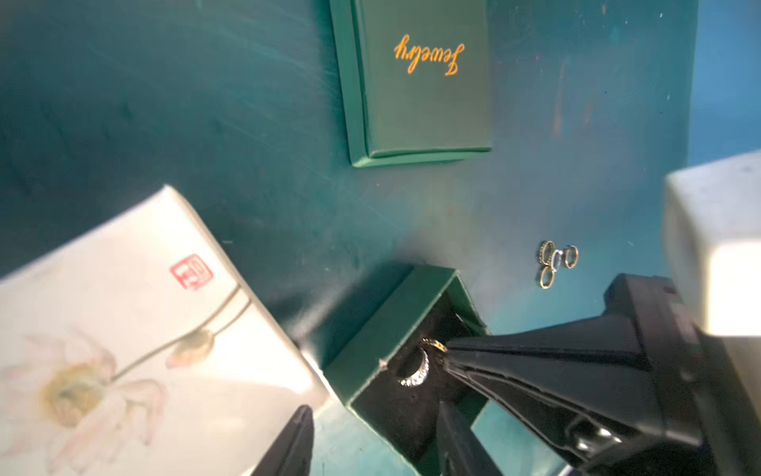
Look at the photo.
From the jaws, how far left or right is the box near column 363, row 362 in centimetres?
0.6cm to the left or so.
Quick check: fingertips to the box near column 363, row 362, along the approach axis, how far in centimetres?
2.9cm in the pointing direction.
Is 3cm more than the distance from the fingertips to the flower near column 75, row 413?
No
